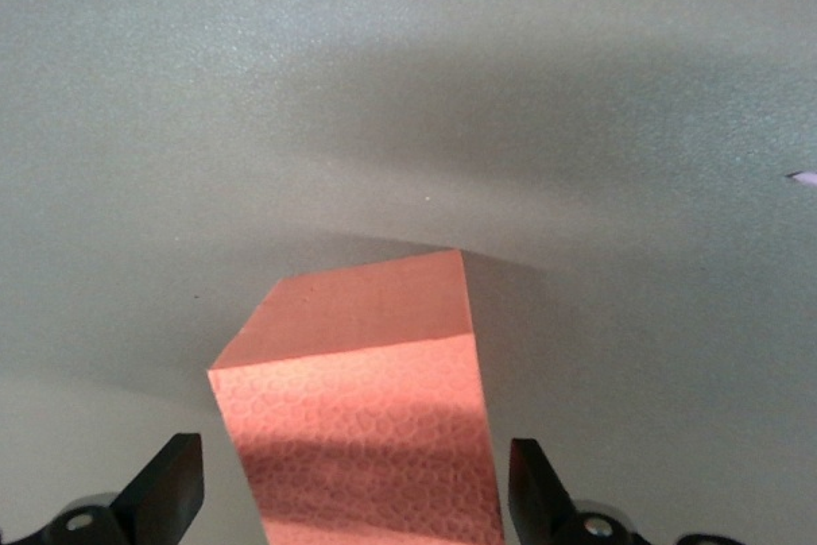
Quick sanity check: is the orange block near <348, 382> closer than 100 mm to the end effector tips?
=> yes
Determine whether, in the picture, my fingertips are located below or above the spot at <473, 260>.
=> below
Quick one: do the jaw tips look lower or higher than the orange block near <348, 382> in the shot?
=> lower
